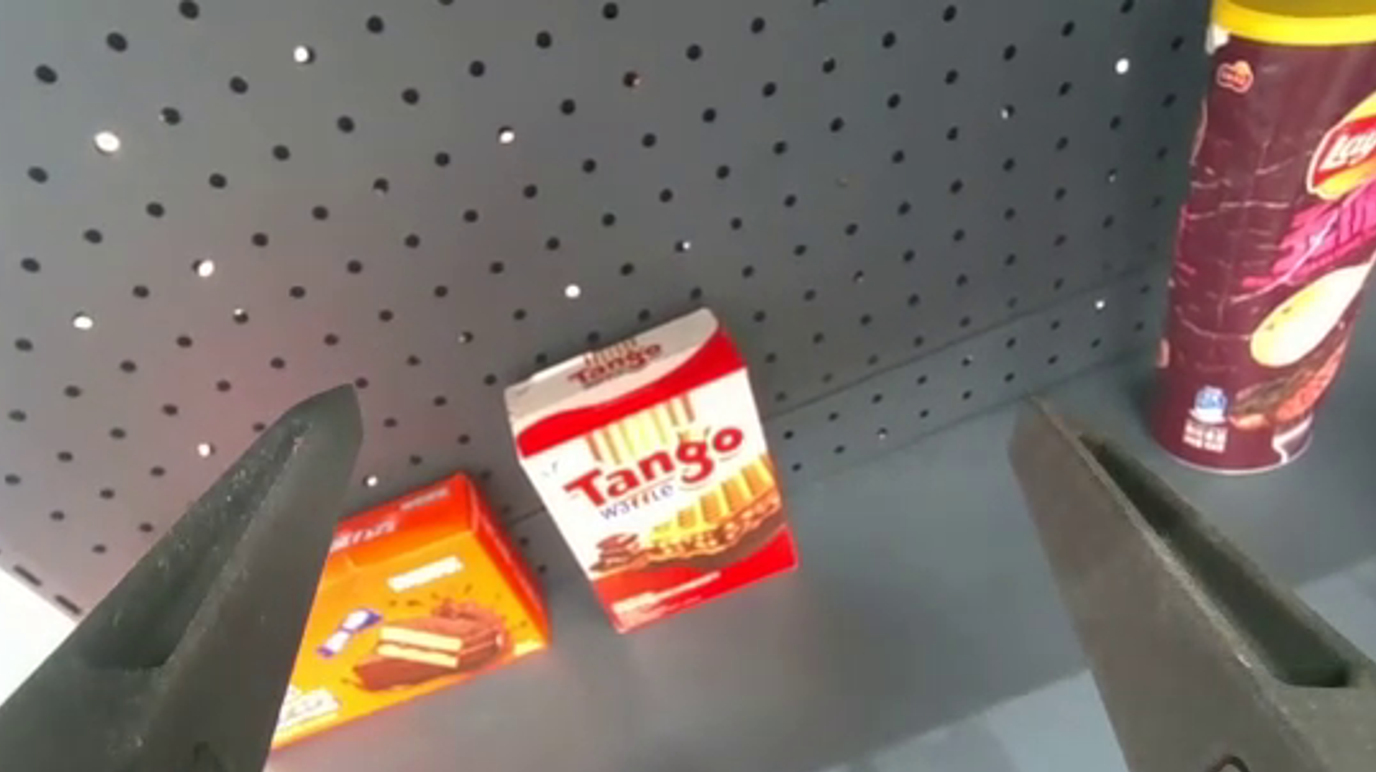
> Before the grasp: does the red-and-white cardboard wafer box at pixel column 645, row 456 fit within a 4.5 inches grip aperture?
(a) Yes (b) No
(a) Yes
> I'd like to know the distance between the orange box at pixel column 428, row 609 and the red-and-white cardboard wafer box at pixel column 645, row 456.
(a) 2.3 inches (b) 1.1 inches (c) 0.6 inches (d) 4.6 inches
(d) 4.6 inches
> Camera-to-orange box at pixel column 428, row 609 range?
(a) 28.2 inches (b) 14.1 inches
(b) 14.1 inches
